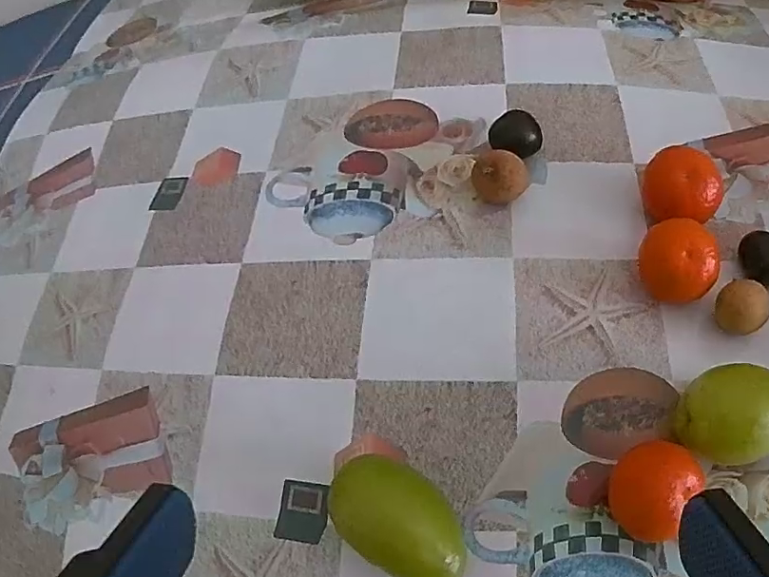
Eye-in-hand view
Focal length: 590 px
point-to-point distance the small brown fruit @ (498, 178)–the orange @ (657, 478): 15 centimetres
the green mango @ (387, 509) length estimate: 5 centimetres
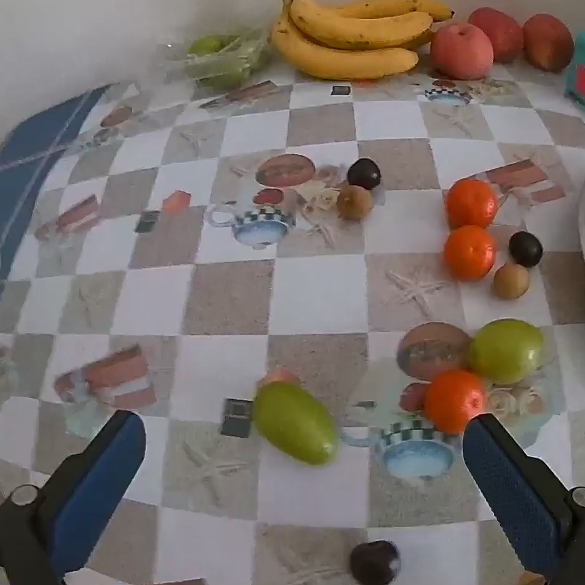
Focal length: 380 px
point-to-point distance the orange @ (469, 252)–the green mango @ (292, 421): 15 centimetres
